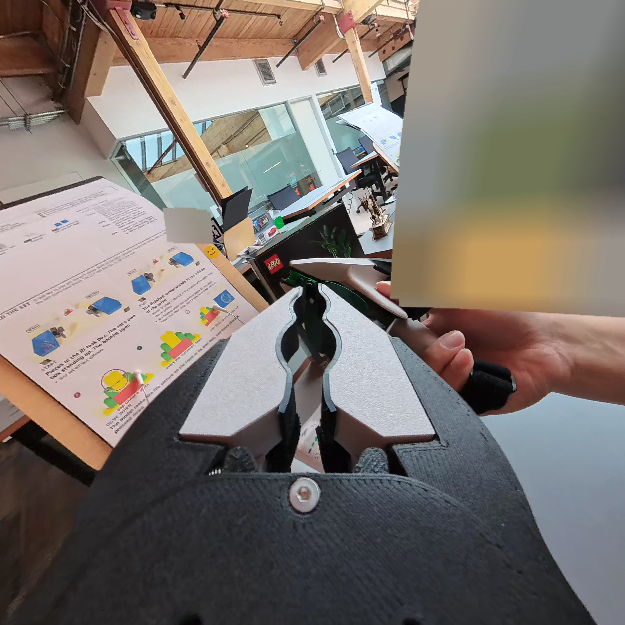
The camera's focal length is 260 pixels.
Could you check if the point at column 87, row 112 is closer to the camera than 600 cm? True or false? True.
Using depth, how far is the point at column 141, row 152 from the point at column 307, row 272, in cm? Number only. 486.9
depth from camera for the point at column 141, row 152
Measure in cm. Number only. 373.0
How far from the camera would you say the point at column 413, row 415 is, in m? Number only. 0.069
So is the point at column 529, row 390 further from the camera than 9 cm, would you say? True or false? True.
